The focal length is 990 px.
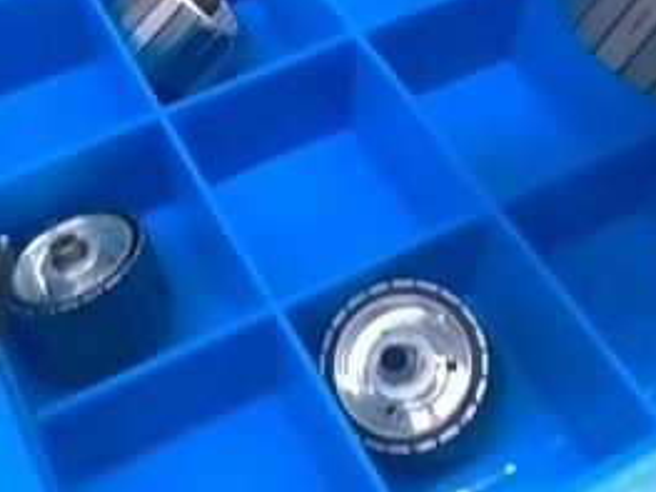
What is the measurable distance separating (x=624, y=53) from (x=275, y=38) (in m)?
0.111

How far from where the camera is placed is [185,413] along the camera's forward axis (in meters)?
0.208

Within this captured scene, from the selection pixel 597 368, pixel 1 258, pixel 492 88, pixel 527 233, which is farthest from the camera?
pixel 492 88

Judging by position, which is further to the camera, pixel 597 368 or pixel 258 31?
pixel 258 31

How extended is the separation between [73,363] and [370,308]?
0.065m

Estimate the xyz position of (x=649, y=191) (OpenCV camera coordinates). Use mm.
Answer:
(75, -13, 238)

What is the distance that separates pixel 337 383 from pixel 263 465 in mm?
25

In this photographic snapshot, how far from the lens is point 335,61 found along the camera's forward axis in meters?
0.238

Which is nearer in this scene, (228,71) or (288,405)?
(288,405)

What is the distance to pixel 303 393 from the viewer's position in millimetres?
198

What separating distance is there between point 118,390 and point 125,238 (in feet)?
0.121

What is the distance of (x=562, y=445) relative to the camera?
0.696 ft

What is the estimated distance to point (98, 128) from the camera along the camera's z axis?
0.257 m

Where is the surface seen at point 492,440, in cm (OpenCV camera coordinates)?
(3.4, 4.1, 21.3)

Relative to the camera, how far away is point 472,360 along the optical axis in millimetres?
201

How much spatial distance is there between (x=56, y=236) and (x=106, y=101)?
5.9 cm

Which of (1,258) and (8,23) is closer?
(1,258)

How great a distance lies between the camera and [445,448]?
0.689 feet

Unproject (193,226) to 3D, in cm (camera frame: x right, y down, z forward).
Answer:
(-3.2, -0.5, 23.1)

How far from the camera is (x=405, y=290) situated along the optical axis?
0.209 m

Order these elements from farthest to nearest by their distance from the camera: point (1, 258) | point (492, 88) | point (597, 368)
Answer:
point (492, 88)
point (597, 368)
point (1, 258)

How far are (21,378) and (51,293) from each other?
0.77 inches

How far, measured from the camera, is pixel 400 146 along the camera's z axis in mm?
236
